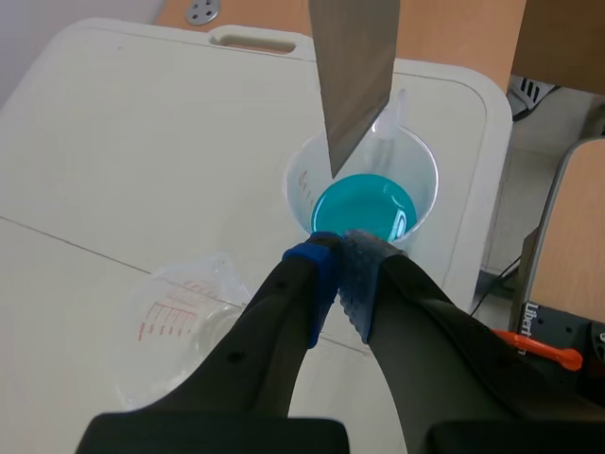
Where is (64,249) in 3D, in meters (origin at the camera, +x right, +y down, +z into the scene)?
(-0.231, 0.014, 0.353)

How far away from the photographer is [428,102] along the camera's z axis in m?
0.332

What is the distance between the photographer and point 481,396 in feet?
0.204

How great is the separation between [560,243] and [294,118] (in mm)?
379

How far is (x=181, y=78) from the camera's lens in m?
0.403

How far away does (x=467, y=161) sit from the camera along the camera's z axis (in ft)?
1.002

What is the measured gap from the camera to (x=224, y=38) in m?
0.433

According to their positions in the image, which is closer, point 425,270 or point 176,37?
point 425,270

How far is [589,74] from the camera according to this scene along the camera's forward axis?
0.865 m

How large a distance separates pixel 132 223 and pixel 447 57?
564mm

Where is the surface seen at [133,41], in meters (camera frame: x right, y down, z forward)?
(-0.205, -0.232, 0.439)

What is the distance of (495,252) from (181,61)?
1018 millimetres

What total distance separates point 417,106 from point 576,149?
1.054 ft

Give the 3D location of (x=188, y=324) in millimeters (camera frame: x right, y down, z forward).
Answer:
(-92, 71, 291)

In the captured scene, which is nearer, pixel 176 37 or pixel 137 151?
pixel 137 151

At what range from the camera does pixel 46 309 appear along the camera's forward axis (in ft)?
1.096

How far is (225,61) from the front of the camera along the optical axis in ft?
1.314

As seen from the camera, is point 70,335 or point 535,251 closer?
point 70,335

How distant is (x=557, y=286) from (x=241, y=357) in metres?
0.507

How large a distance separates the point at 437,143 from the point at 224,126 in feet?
0.663

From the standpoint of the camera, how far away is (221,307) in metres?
0.299

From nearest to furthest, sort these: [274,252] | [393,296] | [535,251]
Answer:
1. [393,296]
2. [274,252]
3. [535,251]

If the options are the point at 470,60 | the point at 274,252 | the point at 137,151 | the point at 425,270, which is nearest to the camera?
the point at 425,270
